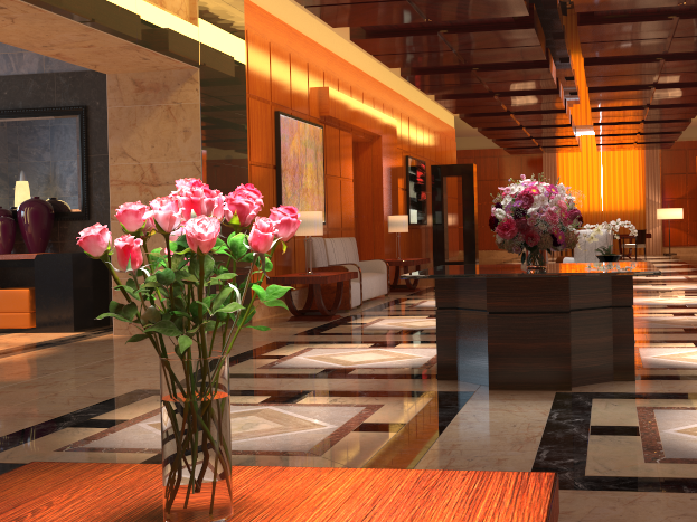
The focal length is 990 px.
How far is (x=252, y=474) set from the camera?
6.80 ft

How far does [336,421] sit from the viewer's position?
541cm

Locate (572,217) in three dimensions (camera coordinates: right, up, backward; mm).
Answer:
(1525, 297, -6665)

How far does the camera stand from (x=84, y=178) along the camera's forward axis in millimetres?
11758

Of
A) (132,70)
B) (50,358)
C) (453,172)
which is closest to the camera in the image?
(50,358)

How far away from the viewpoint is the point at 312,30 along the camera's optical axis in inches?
570

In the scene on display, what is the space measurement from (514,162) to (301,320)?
75.8 ft

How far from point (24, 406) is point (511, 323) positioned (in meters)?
3.06

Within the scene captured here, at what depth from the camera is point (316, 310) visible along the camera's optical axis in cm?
1172

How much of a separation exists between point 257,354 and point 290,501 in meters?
6.69

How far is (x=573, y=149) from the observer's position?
28.7m

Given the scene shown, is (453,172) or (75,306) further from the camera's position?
(453,172)

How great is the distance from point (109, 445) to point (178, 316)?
356 cm

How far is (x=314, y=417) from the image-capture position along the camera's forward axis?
5559mm

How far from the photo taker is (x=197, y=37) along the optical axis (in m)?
10.2

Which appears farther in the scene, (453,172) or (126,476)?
(453,172)

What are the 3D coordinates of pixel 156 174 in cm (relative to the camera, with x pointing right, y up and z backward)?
(-199, 90, -1042)

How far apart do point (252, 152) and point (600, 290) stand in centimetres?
632

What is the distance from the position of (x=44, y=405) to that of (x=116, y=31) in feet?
11.9

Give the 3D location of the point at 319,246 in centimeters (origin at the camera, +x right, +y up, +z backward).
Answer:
(-37, 19, -1288)

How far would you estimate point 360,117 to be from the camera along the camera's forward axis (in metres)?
16.4

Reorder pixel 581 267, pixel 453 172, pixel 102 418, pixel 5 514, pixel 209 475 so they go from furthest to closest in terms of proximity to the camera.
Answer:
pixel 453 172 > pixel 581 267 > pixel 102 418 > pixel 5 514 > pixel 209 475

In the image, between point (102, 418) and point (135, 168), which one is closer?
point (102, 418)
